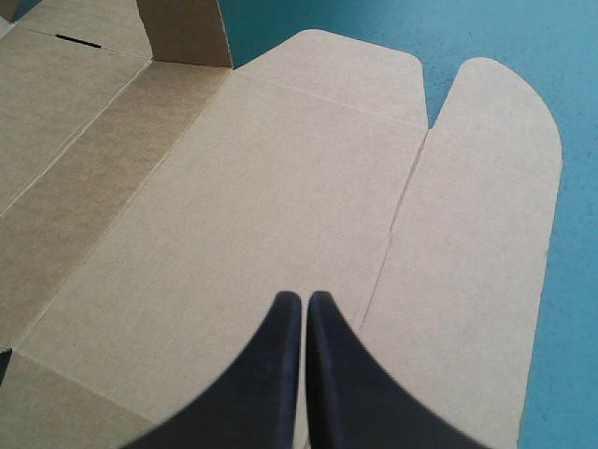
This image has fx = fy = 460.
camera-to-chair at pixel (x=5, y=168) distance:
chair not found
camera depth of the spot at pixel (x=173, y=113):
40.7 centimeters
